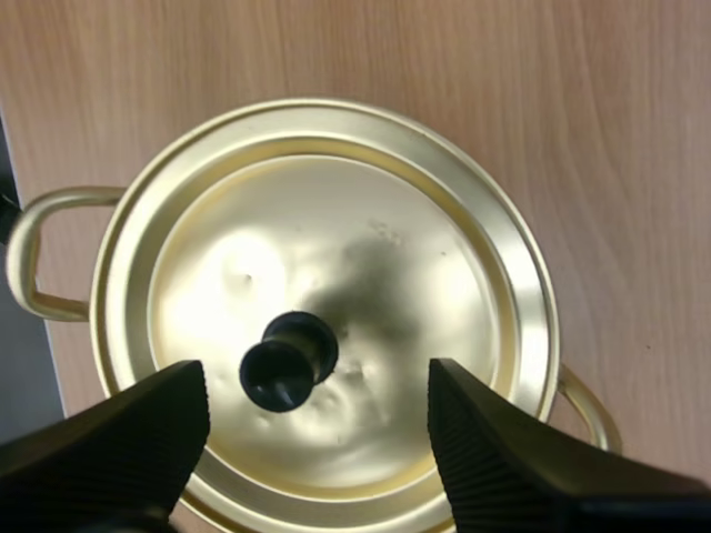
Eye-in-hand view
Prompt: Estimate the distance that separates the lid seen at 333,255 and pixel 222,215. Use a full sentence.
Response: The real-world distance between the lid seen at 333,255 and pixel 222,215 is approximately 4.2 cm.

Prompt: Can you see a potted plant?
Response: No.

